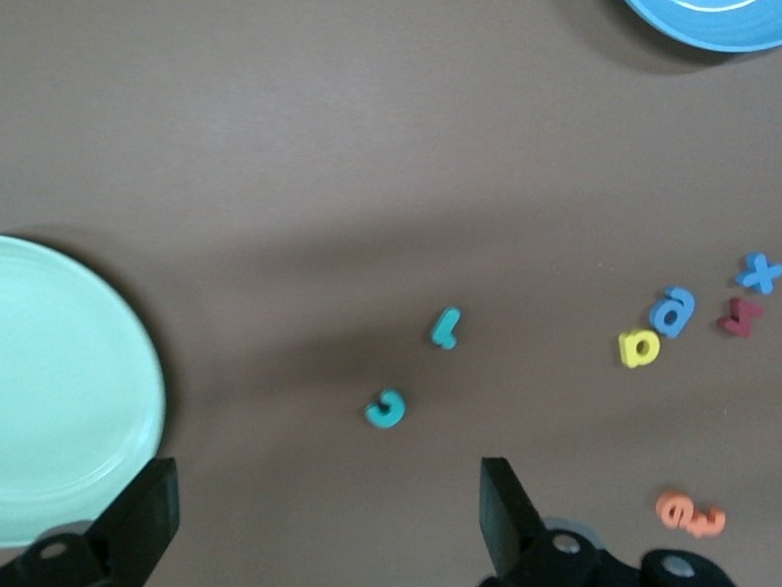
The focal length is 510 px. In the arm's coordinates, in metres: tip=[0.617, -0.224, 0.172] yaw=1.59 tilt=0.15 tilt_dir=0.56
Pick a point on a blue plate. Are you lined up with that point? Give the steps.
Blue plate: pixel (716, 0)
Where the gripper would land: (325, 311)
Error right in the picture ≈ 0.256 m
Error up in the picture ≈ 0.192 m
Picture right, in the arm's axes = (cos(yaw), sin(yaw)) = (cos(1.59), sin(1.59)) = (-0.019, 1.000)
Picture up, in the arm's axes = (-sin(yaw), cos(yaw)) = (-1.000, -0.019)
Move = error right * picture right + error up * picture up = 0.256 * (-0.019, 1.000) + 0.192 * (-1.000, -0.019) = (-0.197, 0.252) m
New position = tip + move = (0.617, -0.224) + (-0.197, 0.252) = (0.420, 0.028) m
Length of the move = sqrt((-0.197)^2 + 0.252^2) = 0.320 m
Lined up (within 0.02 m)? 0.320 >= 0.02, so no
